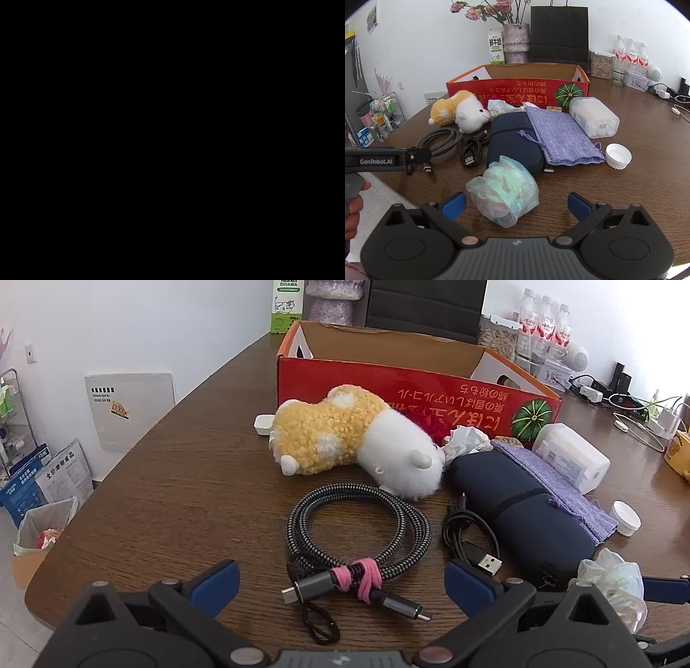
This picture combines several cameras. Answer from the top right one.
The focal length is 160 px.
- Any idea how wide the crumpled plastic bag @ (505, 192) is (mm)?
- about 54 millimetres
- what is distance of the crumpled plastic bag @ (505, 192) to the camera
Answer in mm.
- about 121 millimetres
